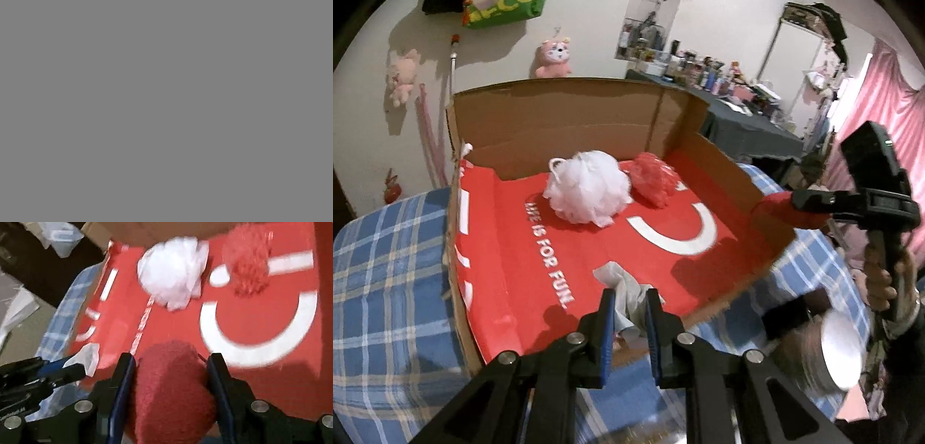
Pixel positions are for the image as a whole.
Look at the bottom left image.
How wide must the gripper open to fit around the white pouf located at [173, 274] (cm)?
8 cm
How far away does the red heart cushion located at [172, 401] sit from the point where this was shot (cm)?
9 cm
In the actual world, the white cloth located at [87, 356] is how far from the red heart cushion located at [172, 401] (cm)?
19 cm
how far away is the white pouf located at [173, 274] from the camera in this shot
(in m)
0.28 m
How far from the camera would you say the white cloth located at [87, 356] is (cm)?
25 cm
